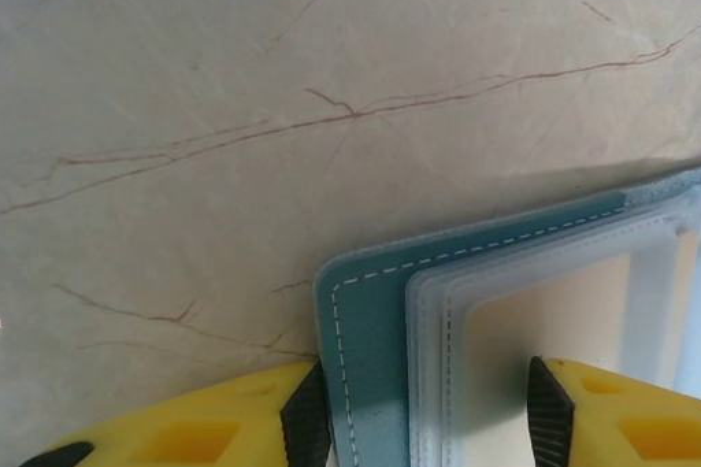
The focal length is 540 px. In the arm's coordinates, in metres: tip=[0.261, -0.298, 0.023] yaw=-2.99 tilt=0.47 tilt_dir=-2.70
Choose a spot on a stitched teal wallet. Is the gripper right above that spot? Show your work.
Stitched teal wallet: at (371, 319)
Going straight down, the gripper lands at: (429, 386)
Error right in the picture ≈ -0.011 m
Error up in the picture ≈ 0.017 m
Picture right, in the arm's axes = (cos(yaw), sin(yaw)) = (cos(-2.99), sin(-2.99)) = (-0.989, -0.151)
Picture up, in the arm's axes = (-sin(yaw), cos(yaw)) = (0.151, -0.989)
Move = error right * picture right + error up * picture up = -0.011 * (-0.989, -0.151) + 0.017 * (0.151, -0.989) = (0.013, -0.015) m
New position = tip + move = (0.261, -0.298) + (0.013, -0.015) = (0.274, -0.313) m
Length of the move = sqrt(0.013^2 + (-0.015)^2) = 0.01985 m
Lined up (within 0.02 m)? 0.01985 < 0.02, so yes
